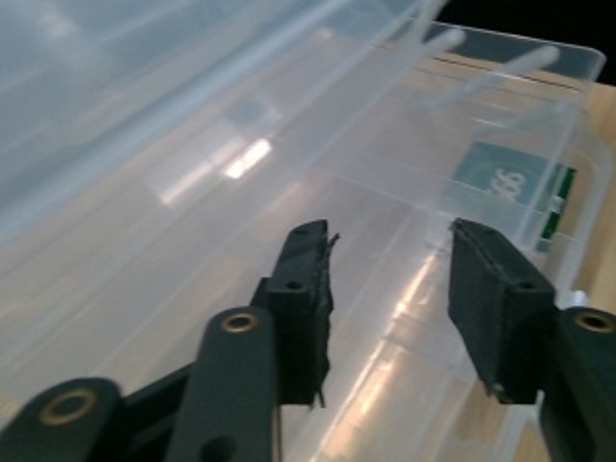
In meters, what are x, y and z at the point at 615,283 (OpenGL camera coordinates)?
(0.233, -0.040, -0.295)

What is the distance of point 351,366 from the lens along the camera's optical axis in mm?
288

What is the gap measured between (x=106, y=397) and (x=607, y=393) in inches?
2.69

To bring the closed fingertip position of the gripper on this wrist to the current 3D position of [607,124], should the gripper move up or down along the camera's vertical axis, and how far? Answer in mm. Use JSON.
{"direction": "up", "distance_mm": 122}

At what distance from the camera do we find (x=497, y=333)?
2.95 inches

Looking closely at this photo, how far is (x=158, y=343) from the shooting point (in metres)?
0.326

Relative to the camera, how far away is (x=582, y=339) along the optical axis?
0.204 ft

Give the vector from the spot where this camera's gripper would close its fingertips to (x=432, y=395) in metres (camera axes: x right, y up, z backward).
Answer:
(0.061, -0.100, -0.153)

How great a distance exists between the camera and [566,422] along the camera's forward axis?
65 mm

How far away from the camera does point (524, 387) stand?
0.075 m

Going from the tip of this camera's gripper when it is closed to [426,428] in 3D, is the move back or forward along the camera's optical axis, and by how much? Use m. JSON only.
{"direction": "forward", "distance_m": 0.142}

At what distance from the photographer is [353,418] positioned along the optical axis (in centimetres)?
26.5

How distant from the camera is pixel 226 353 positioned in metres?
0.064

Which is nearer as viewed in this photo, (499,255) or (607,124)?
(499,255)

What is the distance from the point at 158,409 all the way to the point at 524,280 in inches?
2.58

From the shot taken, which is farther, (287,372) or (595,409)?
(287,372)

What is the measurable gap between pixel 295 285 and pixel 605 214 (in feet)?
1.212

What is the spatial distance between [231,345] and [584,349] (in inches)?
2.13

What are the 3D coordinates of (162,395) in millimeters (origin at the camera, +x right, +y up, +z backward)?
(-23, -26, -69)

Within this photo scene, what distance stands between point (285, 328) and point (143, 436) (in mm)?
27

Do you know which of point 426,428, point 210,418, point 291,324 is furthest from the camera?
point 426,428

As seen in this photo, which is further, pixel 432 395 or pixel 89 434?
pixel 432 395

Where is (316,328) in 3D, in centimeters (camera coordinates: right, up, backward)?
(0.2, -1.8, -7.8)

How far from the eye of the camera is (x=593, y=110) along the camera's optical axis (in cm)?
43.5

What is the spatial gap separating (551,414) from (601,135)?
44.8 centimetres

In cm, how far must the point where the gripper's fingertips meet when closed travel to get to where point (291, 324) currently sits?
4.5

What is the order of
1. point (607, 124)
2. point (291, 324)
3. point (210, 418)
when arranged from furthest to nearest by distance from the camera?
point (607, 124) → point (291, 324) → point (210, 418)
